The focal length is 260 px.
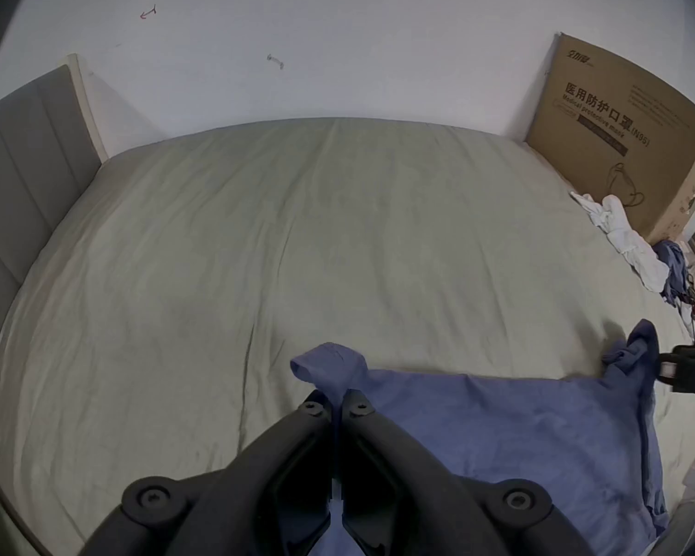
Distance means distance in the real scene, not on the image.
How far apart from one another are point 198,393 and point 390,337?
19.2cm

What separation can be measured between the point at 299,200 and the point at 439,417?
0.333 meters

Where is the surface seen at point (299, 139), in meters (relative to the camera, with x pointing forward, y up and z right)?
(0.528, 0.310, -0.104)

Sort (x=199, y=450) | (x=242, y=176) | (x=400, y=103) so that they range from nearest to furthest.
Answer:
(x=199, y=450), (x=242, y=176), (x=400, y=103)

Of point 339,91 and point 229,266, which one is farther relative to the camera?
point 339,91

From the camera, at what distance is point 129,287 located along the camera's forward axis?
0.258 metres

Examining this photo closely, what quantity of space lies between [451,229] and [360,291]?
185mm

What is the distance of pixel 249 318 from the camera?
25.3 centimetres

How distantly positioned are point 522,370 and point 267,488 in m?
0.286

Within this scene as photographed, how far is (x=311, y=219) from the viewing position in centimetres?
35.1

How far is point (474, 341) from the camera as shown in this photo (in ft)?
0.837

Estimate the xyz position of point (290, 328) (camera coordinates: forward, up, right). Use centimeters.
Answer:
(25.0, -4.9, -5.5)

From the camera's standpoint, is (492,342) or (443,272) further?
(443,272)

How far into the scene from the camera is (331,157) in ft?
1.552

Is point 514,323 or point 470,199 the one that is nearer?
point 514,323

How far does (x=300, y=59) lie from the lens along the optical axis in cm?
51.7

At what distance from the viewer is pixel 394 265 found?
12.25 inches

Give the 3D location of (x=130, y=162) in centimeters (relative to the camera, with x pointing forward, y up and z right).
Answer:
(49.0, 31.0, -57.3)

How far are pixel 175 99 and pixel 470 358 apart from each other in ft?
2.874

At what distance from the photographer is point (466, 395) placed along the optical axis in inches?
8.43

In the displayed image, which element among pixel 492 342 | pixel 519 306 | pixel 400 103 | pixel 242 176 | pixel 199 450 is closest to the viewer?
pixel 199 450

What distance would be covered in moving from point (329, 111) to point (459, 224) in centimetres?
53.2

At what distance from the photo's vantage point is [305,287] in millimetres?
281
